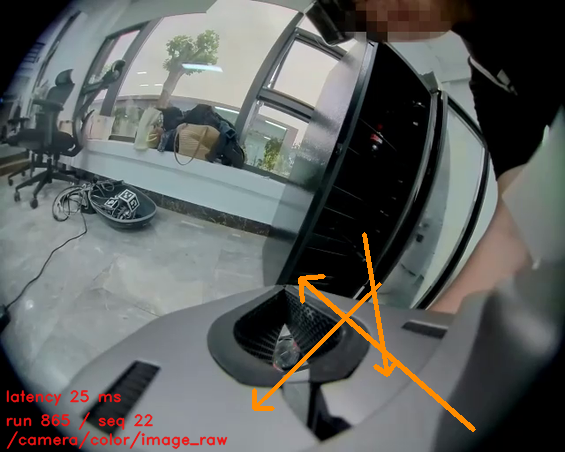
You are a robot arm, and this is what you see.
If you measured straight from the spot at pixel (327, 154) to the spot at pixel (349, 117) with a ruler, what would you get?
10.6 cm.
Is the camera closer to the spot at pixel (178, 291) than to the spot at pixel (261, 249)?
Yes.
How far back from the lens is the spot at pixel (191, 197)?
77.5 cm.
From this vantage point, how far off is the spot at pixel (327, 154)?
29.3 cm.
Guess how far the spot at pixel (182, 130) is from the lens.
59.0 cm.
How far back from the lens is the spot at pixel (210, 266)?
52.3 cm.
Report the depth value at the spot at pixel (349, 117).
24.4 cm.
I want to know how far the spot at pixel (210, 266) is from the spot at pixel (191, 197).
53.0 cm.
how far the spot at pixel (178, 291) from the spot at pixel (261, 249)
49.6 cm.
